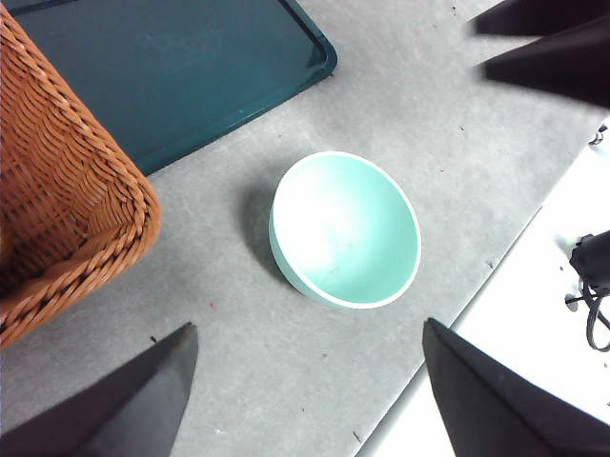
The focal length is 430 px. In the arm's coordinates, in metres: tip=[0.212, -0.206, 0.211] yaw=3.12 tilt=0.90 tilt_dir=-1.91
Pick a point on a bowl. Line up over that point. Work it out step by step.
Bowl: at (346, 229)
Spot straight below the gripper: (207, 401)
Error right in the picture ≈ 0.104 m
Error up in the picture ≈ 0.142 m
Picture right, in the arm's axes = (cos(yaw), sin(yaw)) = (cos(3.12), sin(3.12)) = (-1.000, 0.022)
Picture up, in the arm's axes = (-sin(yaw), cos(yaw)) = (-0.022, -1.000)
Move = error right × picture right + error up × picture up = 0.104 × (-1.000, 0.022) + 0.142 × (-0.022, -1.000) = (-0.107, -0.140) m
Goal = tip + move = (0.212, -0.206) + (-0.107, -0.140) = (0.105, -0.346) m
Distance to move = √((-0.107)² + (-0.140)²) = 0.176 m
Lined up to begin with (within 0.02 m)? 0.176 ≥ 0.02, so no
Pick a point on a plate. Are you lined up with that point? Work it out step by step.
Plate: at (161, 67)
Spot straight below the gripper: (207, 401)
Error right in the picture ≈ -0.067 m
Error up in the picture ≈ 0.249 m
Picture right, in the arm's axes = (cos(yaw), sin(yaw)) = (cos(3.12), sin(3.12)) = (-1.000, 0.022)
Picture up, in the arm's axes = (-sin(yaw), cos(yaw)) = (-0.022, -1.000)
Move = error right × picture right + error up × picture up = -0.067 × (-1.000, 0.022) + 0.249 × (-0.022, -1.000) = (0.062, -0.250) m
Goal = tip + move = (0.212, -0.206) + (0.062, -0.250) = (0.274, -0.456) m
Distance to move = √(0.062² + (-0.250)²) = 0.258 m
Lined up (within 0.02 m)? 0.258 ≥ 0.02, so no
